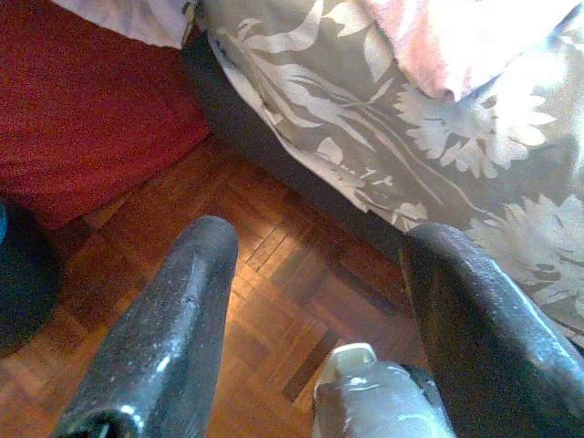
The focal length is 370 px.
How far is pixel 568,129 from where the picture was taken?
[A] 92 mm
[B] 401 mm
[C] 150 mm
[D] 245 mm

[D]

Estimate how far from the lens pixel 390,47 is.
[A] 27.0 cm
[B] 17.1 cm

[A]

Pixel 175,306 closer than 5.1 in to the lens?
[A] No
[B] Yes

[B]

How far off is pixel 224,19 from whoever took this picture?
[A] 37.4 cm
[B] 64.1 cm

[A]

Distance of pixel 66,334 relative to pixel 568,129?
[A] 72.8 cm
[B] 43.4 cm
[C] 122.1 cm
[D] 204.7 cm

[A]

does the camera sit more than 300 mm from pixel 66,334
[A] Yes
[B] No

[A]

